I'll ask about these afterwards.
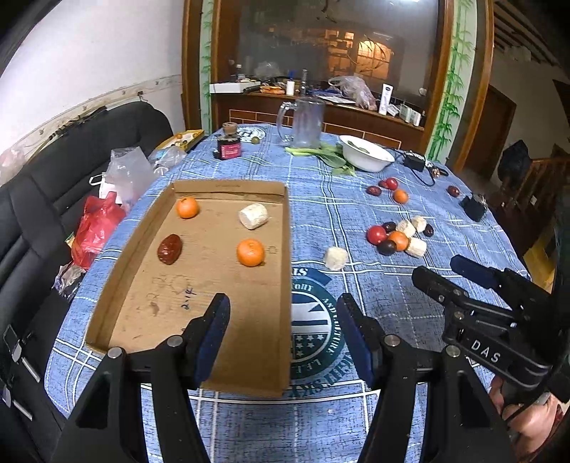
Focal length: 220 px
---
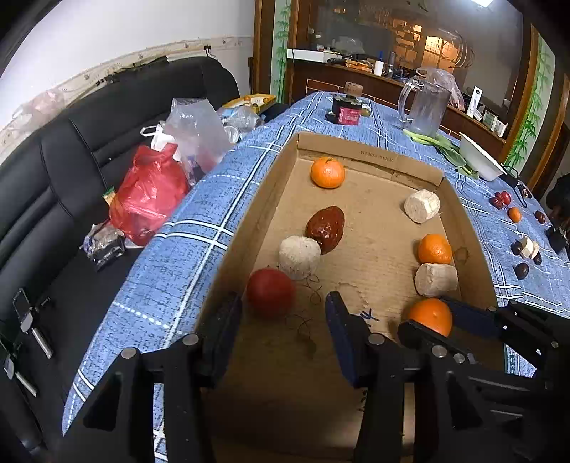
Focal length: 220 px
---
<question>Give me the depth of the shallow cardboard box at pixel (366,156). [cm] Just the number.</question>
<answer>23.9</answer>
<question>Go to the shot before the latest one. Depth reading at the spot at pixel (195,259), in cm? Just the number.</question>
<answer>26.5</answer>
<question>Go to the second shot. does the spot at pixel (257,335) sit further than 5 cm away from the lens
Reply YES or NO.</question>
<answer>YES.</answer>
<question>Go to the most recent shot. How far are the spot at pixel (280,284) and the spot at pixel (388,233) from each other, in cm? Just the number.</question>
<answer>12.3</answer>
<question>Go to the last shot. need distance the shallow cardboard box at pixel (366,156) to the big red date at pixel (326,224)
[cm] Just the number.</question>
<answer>13.9</answer>
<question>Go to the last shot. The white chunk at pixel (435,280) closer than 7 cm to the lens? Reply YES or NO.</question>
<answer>NO.</answer>
